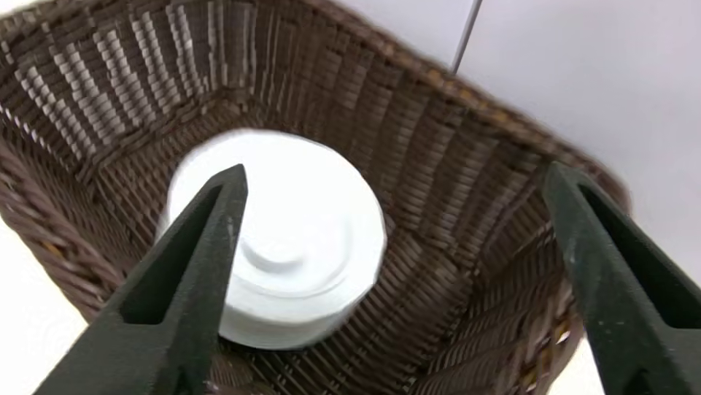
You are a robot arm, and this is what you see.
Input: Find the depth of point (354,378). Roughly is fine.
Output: approx. 0.24 m
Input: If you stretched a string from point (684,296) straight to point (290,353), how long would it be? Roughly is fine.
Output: approx. 0.20 m
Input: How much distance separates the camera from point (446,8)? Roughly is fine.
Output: approx. 0.24 m
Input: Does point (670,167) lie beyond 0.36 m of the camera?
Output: no
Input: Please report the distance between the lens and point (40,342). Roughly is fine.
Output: approx. 0.24 m
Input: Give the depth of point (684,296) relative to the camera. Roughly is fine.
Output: approx. 0.08 m
